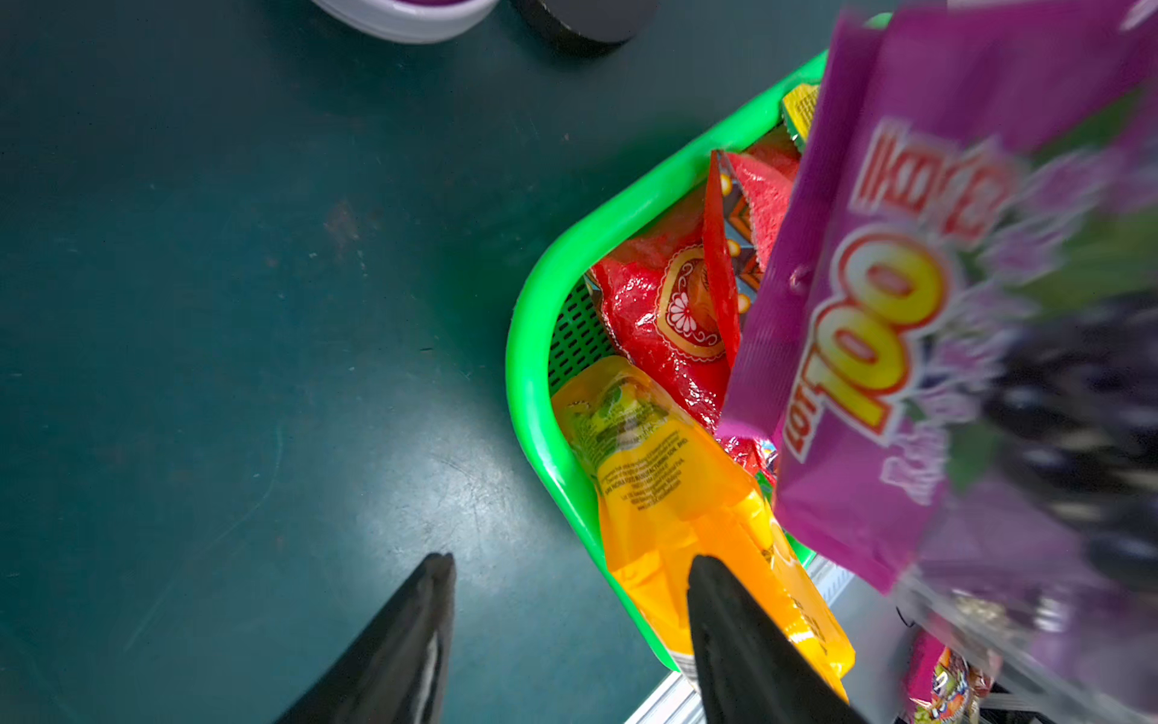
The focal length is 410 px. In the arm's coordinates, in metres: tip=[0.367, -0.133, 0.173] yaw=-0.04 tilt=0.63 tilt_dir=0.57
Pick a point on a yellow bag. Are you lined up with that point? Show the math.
Yellow bag: at (681, 501)
Going straight down, the gripper lands at: (428, 414)
Error right in the picture ≈ 0.060 m
Error up in the picture ≈ -0.009 m
Picture right, in the arm's axes = (cos(yaw), sin(yaw)) = (cos(-0.04), sin(-0.04)) = (0.999, -0.040)
Picture up, in the arm's axes = (-sin(yaw), cos(yaw)) = (0.040, 0.999)
Move = error right × picture right + error up × picture up = 0.060 × (0.999, -0.040) + (-0.009) × (0.040, 0.999) = (0.060, -0.011) m
Goal = tip + move = (0.367, -0.133) + (0.060, -0.011) = (0.427, -0.144) m
Length of the move = √(0.060² + (-0.011)²) = 0.061 m
Lined up (within 0.02 m)? 0.061 ≥ 0.02, so no
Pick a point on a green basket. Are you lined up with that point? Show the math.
Green basket: at (573, 338)
Going straight down, the gripper lands at: (428, 414)
Error right in the picture ≈ 0.070 m
Error up in the picture ≈ 0.040 m
Picture right, in the arm's axes = (cos(yaw), sin(yaw)) = (cos(-0.04), sin(-0.04)) = (0.999, -0.040)
Picture up, in the arm's axes = (-sin(yaw), cos(yaw)) = (0.040, 0.999)
Move = error right × picture right + error up × picture up = 0.070 × (0.999, -0.040) + 0.040 × (0.040, 0.999) = (0.072, 0.037) m
Goal = tip + move = (0.367, -0.133) + (0.072, 0.037) = (0.439, -0.096) m
Length of the move = √(0.072² + 0.037²) = 0.081 m
Lined up (within 0.02 m)? 0.081 ≥ 0.02, so no
